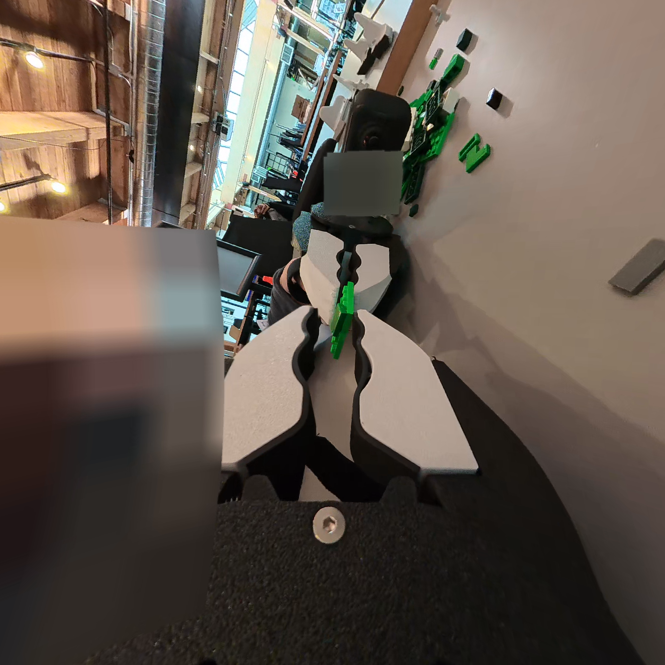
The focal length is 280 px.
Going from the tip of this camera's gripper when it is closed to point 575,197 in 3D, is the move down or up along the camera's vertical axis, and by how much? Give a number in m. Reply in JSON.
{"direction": "up", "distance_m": 0.045}

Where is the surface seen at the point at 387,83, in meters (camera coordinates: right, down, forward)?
(0.079, -0.354, 0.397)

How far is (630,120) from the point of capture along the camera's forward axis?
0.10 metres

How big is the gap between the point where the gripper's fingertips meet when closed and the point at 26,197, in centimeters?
495.1

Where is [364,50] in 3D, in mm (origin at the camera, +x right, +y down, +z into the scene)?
(57, -497, 491)

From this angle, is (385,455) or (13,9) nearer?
(385,455)

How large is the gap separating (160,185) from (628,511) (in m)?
5.95

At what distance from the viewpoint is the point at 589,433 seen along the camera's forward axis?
0.287ft

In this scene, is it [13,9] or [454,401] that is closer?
[454,401]

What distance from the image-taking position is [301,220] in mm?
226

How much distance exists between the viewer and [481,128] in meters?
0.19

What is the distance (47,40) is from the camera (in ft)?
9.47

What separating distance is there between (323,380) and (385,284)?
0.18m

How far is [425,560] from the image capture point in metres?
0.04

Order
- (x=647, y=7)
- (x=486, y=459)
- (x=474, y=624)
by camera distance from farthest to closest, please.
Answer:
(x=647, y=7), (x=486, y=459), (x=474, y=624)

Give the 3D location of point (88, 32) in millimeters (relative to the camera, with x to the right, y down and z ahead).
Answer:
(-2907, -3571, 3324)

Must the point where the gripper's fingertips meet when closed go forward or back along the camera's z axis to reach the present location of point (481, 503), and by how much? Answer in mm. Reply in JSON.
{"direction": "back", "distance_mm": 87}

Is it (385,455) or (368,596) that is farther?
(385,455)

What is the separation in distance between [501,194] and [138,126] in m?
5.35

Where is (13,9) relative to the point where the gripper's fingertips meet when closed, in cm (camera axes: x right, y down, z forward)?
(-285.9, -288.3, 235.6)

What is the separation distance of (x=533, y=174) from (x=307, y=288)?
0.13 metres

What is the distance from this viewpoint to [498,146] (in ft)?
0.55

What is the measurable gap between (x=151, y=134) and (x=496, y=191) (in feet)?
17.44

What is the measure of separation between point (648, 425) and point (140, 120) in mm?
5405

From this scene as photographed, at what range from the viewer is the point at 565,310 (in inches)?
4.12

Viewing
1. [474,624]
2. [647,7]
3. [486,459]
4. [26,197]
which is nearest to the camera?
[474,624]

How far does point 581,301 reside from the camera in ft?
0.33
